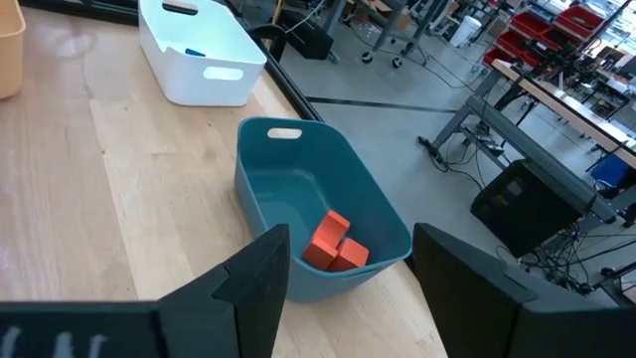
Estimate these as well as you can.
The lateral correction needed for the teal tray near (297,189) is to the left.
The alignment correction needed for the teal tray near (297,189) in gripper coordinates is 4 cm left and 10 cm down.
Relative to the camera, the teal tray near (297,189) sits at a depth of 42 cm.
